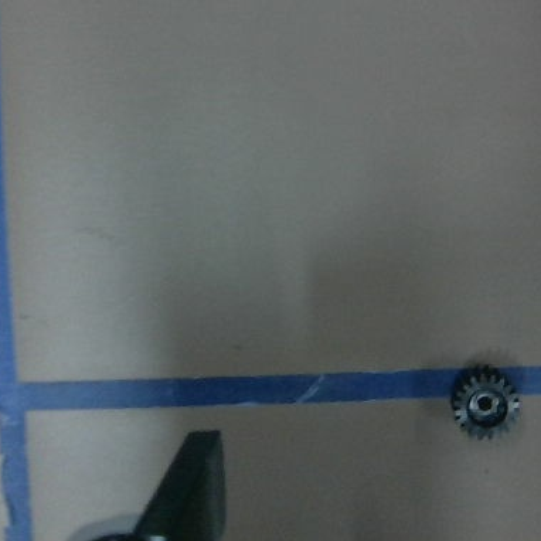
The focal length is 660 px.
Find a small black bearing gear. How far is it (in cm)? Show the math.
Position in the image: (485, 402)
Opposite edges: (470, 369), (498, 434)
Size in the image = sqrt((498 - 470)^2 + (434 - 369)^2) = 71 px
Real size ≈ 2.4 cm
Distance = focal length * real size / size in the image = 660 * 2.4 / 71 = 22.3 cm
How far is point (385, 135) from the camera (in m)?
0.213
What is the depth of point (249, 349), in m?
0.220
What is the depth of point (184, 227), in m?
0.216
